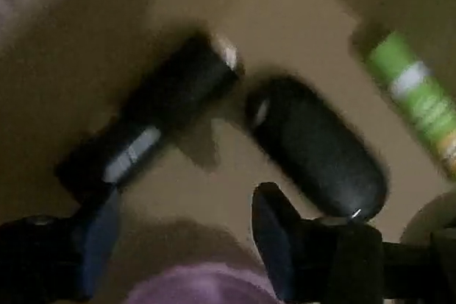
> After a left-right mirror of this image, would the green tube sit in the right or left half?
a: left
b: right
a
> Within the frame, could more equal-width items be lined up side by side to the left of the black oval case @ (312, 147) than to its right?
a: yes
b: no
a
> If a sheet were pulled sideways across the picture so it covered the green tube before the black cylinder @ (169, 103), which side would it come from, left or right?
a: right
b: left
a
